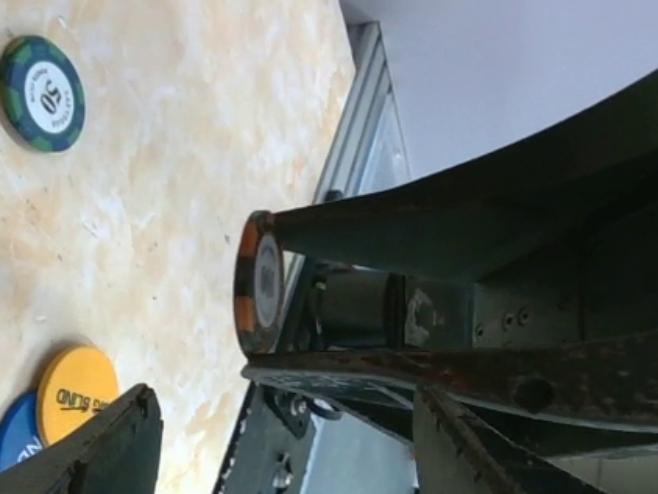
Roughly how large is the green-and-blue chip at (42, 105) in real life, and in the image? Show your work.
Physical span: about 4.1 cm
Opposite edges: (42, 38), (42, 150)
Span in the image = 150 - 38 = 112 px
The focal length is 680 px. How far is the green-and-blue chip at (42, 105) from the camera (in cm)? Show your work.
Depth = focal length * physical span / span in the image = 680 * 4.1 / 112 = 24.9 cm
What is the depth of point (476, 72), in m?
0.680
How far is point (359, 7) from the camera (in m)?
0.657
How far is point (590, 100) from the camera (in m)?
0.670
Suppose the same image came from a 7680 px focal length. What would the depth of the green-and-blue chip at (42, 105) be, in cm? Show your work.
Depth = focal length * physical span / span in the image = 7680 * 4.1 / 112 = 281.1 cm
